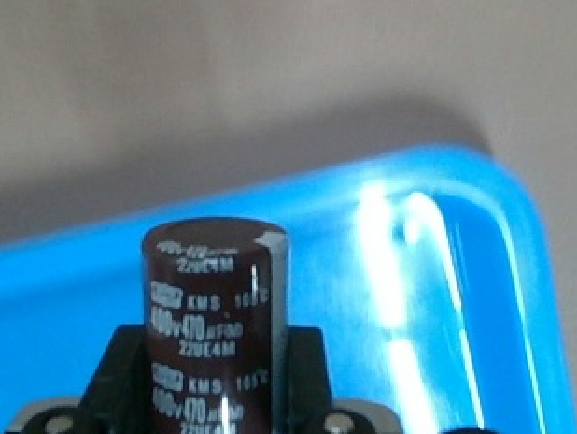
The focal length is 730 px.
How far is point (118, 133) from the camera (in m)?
0.250
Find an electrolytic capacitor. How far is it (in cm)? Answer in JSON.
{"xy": [210, 352], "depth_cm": 13.5}
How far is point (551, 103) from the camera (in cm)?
25.1
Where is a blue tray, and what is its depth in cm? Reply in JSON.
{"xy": [508, 300], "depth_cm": 23.6}
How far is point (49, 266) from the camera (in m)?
0.223
